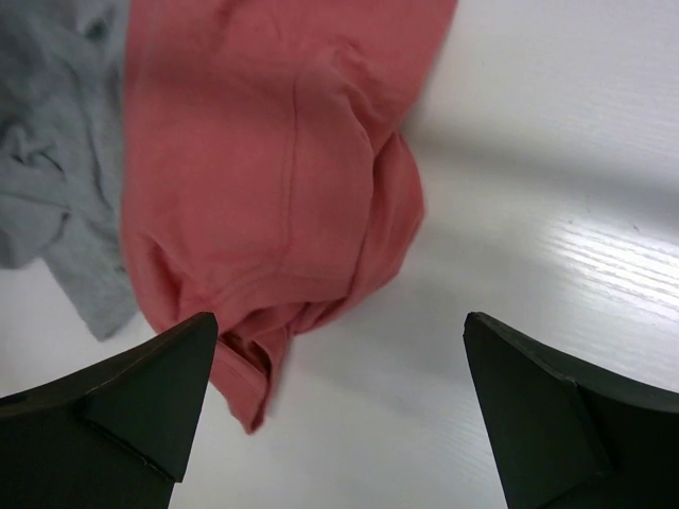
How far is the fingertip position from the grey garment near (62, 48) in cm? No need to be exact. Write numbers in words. Thirty-nine centimetres.
